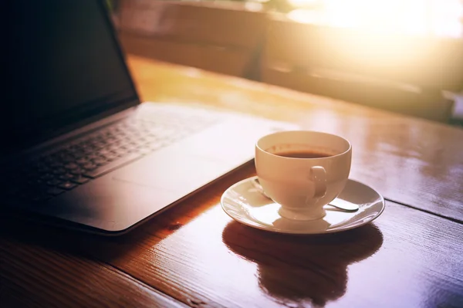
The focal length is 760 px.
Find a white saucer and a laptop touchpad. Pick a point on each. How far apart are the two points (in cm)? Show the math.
White saucer: at (272, 220), depth: about 71.7 cm
Laptop touchpad: at (171, 172), depth: about 81.4 cm
Offset across the image: about 11.1 cm
Depth offset = 81.4 - 71.7 = 9.7 cm
Straight-line distance = sqrt(offset across the image^2 + depth offset^2) = sqrt(11.1^2 + 9.7^2) = 14.7 cm
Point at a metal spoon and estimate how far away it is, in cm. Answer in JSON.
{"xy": [332, 203], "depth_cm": 74.2}
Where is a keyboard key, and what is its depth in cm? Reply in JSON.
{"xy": [112, 165], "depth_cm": 83.9}
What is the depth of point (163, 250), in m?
0.689
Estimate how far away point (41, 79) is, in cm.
96.8
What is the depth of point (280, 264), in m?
0.660
